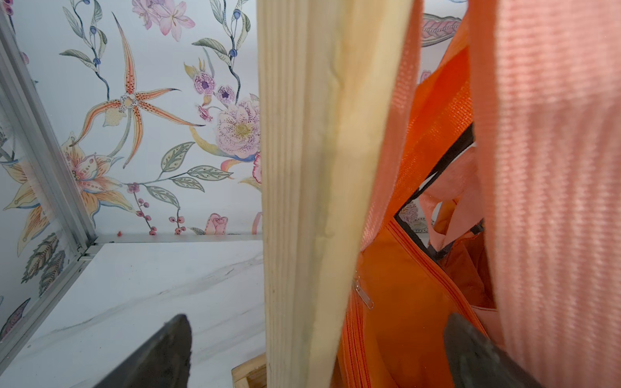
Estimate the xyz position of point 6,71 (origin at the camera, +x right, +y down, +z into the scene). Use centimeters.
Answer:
(-46.4, -17.7, 41.0)

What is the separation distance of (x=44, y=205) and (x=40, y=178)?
5.2cm

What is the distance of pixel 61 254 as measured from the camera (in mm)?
559

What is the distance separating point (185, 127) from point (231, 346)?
1.212 feet

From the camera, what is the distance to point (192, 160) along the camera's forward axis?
545 millimetres

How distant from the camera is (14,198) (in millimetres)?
458

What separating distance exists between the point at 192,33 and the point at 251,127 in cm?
17.4

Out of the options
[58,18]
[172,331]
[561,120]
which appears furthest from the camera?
[58,18]

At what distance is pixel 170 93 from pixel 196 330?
1.250ft

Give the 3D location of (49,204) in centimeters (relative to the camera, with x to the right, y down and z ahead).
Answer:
(-50.0, 1.8, 52.2)

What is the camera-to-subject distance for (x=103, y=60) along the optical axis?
1.446 feet

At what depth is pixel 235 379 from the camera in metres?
0.335

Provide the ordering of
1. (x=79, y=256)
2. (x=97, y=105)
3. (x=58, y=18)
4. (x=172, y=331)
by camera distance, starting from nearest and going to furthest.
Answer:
1. (x=172, y=331)
2. (x=58, y=18)
3. (x=97, y=105)
4. (x=79, y=256)

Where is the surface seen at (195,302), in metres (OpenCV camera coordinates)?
(-0.198, 0.174, 0.470)

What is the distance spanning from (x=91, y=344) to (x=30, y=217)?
0.261m

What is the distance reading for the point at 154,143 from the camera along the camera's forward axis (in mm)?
521

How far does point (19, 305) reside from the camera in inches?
18.85

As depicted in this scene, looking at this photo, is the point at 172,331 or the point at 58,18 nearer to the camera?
the point at 172,331

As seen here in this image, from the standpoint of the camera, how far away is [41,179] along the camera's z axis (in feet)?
1.627

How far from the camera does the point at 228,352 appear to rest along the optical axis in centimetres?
40.5

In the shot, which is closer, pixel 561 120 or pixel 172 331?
pixel 561 120

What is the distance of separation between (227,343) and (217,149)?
0.329m

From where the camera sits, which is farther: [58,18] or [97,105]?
[97,105]
